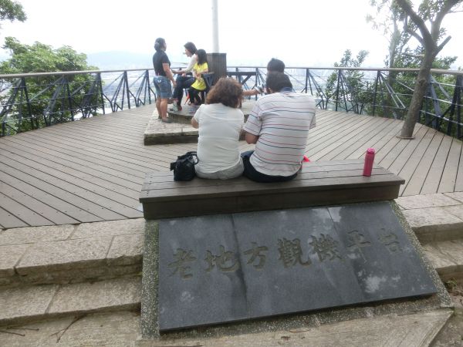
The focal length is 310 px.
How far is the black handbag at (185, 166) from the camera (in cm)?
225.2
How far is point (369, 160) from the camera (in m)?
2.334
